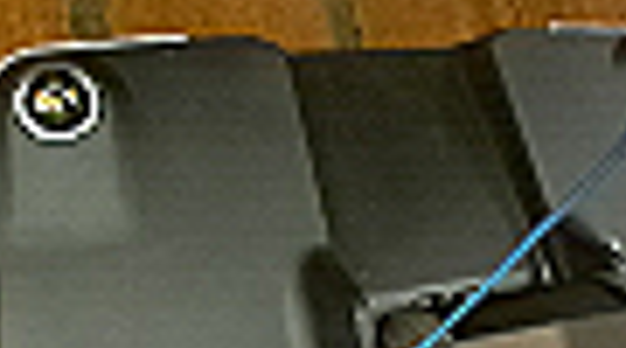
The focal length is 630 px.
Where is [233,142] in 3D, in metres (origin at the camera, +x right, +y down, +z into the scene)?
(-0.058, -0.023, 0.467)

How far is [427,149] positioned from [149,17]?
1.410 feet

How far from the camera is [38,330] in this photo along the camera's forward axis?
39.6 cm

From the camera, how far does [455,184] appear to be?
0.529 m

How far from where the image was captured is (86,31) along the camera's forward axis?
30.25 inches

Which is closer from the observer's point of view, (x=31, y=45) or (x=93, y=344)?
(x=93, y=344)

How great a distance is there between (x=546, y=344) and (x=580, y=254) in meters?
0.253

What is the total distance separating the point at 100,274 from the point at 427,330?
0.216 meters

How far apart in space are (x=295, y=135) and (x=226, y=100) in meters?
0.058

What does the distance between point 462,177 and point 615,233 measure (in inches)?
5.33

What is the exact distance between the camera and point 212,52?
0.494 metres

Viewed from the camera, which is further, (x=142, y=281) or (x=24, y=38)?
(x=24, y=38)

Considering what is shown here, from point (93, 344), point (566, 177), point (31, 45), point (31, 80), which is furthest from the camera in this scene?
point (31, 45)

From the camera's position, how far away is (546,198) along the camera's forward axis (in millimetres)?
516

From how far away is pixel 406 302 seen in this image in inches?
17.80

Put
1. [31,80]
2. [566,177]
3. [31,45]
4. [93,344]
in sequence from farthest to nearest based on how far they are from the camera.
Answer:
[31,45]
[566,177]
[31,80]
[93,344]

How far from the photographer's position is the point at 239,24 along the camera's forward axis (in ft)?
2.707

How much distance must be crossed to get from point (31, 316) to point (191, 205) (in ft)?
0.404

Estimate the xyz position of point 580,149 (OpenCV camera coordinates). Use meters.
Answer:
(0.234, -0.021, 0.545)

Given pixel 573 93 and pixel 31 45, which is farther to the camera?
pixel 31 45

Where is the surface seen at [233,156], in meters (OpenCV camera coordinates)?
(-0.058, -0.012, 0.463)

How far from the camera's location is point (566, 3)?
98.3cm

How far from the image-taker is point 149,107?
46.8 centimetres
